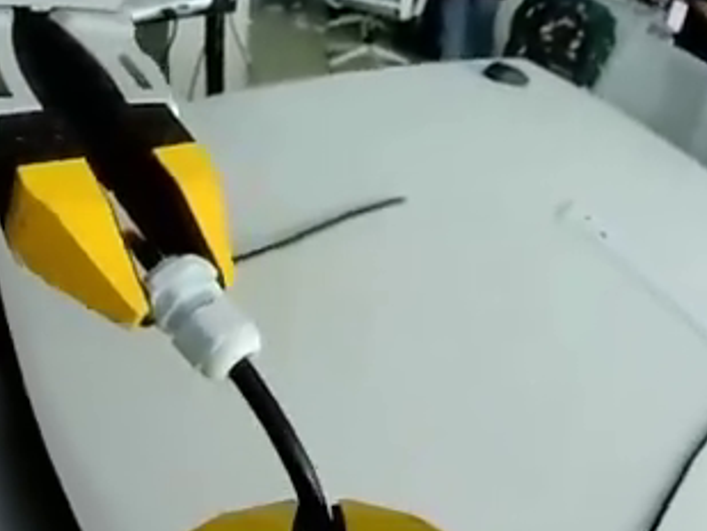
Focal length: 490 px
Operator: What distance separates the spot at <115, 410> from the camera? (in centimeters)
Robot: I'd say 28.1 cm.
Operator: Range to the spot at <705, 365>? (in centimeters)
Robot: Its depth is about 40.4 cm.
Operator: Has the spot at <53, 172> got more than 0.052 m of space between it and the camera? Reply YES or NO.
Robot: YES.
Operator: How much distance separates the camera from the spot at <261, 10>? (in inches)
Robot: Around 150.9 in.
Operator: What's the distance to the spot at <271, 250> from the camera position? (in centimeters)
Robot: That's 42.5 cm.
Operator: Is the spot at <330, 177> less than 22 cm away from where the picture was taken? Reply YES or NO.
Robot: NO.
